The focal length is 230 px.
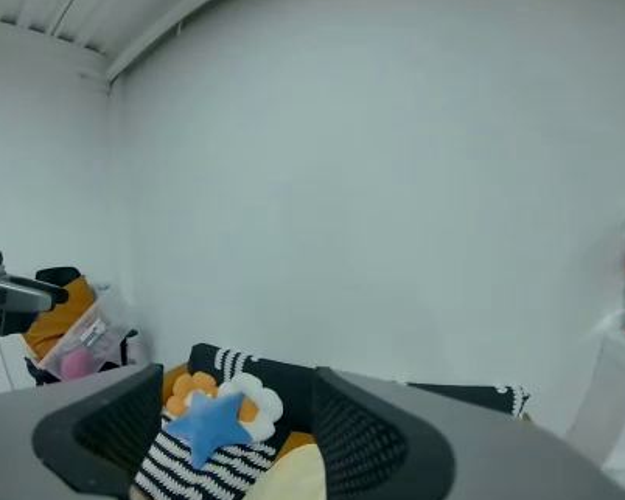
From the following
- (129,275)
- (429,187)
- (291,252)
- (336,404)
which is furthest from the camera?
(129,275)

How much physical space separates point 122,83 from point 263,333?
2312mm

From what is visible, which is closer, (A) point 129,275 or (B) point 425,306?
(B) point 425,306

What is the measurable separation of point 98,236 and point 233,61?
152.6 centimetres

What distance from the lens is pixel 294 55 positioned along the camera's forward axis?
961mm

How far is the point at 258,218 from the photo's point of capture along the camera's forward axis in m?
1.062

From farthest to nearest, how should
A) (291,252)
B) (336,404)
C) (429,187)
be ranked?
1. (291,252)
2. (429,187)
3. (336,404)

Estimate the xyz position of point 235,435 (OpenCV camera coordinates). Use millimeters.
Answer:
(-262, 754, 757)

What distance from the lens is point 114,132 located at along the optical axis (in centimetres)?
132.9

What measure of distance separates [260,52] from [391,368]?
5.289ft

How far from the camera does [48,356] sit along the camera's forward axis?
56.9 cm

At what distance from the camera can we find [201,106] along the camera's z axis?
1.133 meters

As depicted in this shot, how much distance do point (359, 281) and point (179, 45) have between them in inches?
75.65

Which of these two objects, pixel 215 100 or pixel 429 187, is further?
pixel 215 100

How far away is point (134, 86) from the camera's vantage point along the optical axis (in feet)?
4.381

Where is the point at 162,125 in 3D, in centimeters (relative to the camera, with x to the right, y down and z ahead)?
(-94.8, -86.6, 123.9)

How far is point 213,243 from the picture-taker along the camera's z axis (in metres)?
1.149

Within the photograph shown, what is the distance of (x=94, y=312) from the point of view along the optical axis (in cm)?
84.9

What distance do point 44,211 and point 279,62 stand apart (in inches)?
66.78

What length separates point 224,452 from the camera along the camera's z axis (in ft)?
2.375

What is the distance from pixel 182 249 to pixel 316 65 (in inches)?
47.00

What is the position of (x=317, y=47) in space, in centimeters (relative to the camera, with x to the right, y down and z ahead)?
(8.4, -93.8, 92.6)
